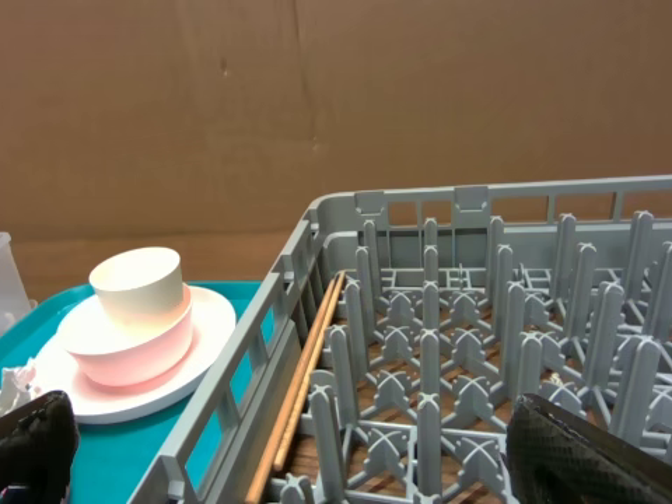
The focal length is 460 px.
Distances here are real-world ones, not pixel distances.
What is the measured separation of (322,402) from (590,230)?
1.042 ft

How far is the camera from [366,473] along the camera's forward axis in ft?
0.899

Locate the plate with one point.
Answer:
(202, 366)

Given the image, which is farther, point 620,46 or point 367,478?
point 620,46

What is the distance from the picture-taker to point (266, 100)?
580 millimetres

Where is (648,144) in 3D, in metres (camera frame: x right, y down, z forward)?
(0.344, -0.119, 0.536)

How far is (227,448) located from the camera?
0.240m

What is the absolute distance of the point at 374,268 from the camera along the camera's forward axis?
43.1 cm

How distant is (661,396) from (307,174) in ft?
1.470

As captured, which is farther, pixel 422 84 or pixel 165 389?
pixel 422 84

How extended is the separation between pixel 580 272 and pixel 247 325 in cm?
23.6

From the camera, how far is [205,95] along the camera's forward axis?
592 mm

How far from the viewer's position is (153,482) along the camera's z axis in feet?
0.604

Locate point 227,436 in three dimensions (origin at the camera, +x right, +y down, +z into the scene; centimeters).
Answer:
(-6.0, 10.2, 24.6)

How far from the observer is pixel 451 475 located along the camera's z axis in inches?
10.87

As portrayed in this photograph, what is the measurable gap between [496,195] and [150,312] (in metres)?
0.322

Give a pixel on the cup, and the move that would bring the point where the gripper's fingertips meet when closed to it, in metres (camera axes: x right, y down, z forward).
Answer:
(139, 293), offset (-0.146, -0.002, 0.251)

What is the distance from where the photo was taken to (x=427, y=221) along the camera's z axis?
0.443 meters

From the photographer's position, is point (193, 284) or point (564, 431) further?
point (193, 284)
